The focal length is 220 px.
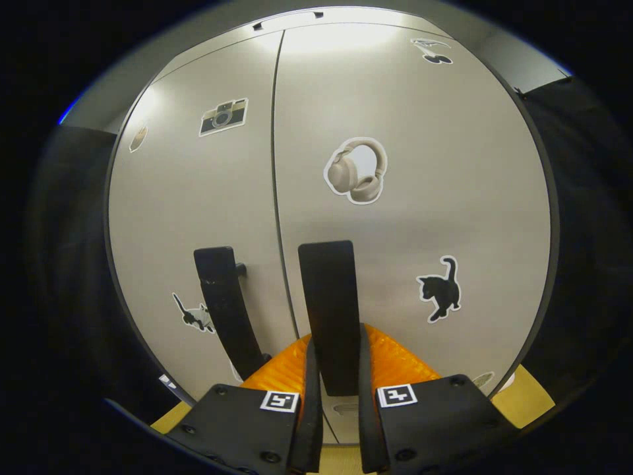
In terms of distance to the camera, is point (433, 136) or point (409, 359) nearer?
point (409, 359)

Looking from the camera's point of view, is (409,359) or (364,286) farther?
(364,286)

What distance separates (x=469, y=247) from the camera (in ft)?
0.423

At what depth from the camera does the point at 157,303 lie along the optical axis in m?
0.172

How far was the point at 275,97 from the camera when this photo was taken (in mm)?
144

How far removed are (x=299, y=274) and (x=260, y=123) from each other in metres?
0.140

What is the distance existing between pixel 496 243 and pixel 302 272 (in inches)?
5.97

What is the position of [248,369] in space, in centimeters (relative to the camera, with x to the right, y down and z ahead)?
(-5.1, 10.6, 11.9)

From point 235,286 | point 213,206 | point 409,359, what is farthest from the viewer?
point 213,206

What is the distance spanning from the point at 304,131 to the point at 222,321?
161 millimetres

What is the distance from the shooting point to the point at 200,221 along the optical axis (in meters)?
0.159

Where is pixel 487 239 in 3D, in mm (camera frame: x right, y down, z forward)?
(132, 1, 126)

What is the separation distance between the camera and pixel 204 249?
0.373ft

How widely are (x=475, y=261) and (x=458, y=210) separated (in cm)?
4.7

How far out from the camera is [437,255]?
0.134m

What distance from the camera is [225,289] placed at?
11.5 cm

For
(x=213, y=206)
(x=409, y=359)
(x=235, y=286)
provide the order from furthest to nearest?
(x=213, y=206) > (x=235, y=286) > (x=409, y=359)

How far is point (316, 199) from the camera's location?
14.5 centimetres

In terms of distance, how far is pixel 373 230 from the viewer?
0.463 ft

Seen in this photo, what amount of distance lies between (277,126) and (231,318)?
0.523ft

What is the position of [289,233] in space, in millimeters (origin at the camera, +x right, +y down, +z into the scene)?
(-19, -3, 149)

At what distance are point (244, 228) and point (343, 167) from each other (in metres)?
0.088

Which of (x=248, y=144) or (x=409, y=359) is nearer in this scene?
(x=409, y=359)
